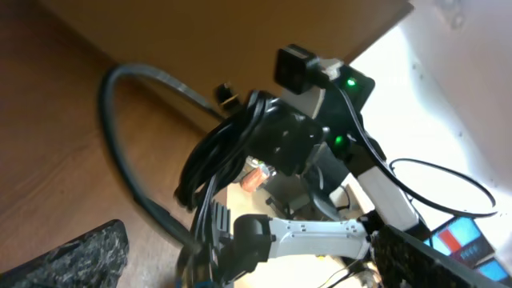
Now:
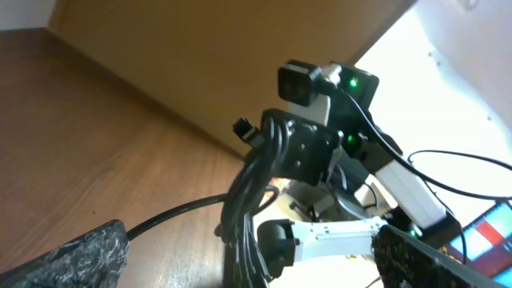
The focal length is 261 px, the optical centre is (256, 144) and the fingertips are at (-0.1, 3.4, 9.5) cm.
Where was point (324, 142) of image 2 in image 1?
[308, 135]
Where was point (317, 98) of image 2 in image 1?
[310, 88]
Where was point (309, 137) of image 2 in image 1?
[293, 126]
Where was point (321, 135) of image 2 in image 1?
[306, 128]
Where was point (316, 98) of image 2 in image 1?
[309, 89]
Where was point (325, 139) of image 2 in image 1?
[309, 132]
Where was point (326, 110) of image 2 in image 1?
[317, 102]
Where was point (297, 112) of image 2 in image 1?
[287, 99]
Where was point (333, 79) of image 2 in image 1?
[329, 72]
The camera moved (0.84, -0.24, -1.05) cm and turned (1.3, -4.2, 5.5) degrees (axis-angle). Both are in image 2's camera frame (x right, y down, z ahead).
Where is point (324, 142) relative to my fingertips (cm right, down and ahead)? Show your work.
Same point in image 1: (308, 135)
Lens distortion: small
With the camera's turn undone = (308, 135) rotated by (-1.3, 4.2, -5.5) degrees = (327, 135)
Disparity in y = 135 - 142 = -7 px, too small to triangulate
Depth ≈ 30.2 cm
Right of the camera = (x - centre x) * depth / focal length = (324 - 256) * 30.2 / 261 = 7.9 cm
Down from the camera = (y - centre y) * depth / focal length = (142 - 144) * 30.2 / 261 = -0.2 cm
From the fingertips = (right, down, depth) - fingertips = (7.9, -0.2, 30.2) - (-0.1, 3.4, 9.5) = (8.0, -3.6, 20.7) cm
Between the fingers? no
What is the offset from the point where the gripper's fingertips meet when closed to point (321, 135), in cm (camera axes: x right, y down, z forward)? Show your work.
Same point in image 1: (306, 128)
Lens distortion: small
With the camera's turn undone = (306, 128) rotated by (-1.3, 4.2, -5.5) degrees = (325, 128)
Disparity in y = 128 - 135 = -7 px, too small to triangulate
Depth ≈ 30.1 cm
Right of the camera = (x - centre x) * depth / focal length = (321 - 256) * 30.1 / 261 = 7.5 cm
Down from the camera = (y - centre y) * depth / focal length = (135 - 144) * 30.1 / 261 = -1.0 cm
From the fingertips = (right, down, depth) - fingertips = (7.5, -1.0, 30.1) - (-0.1, 3.4, 9.5) = (7.6, -4.4, 20.6) cm
Between the fingers? no
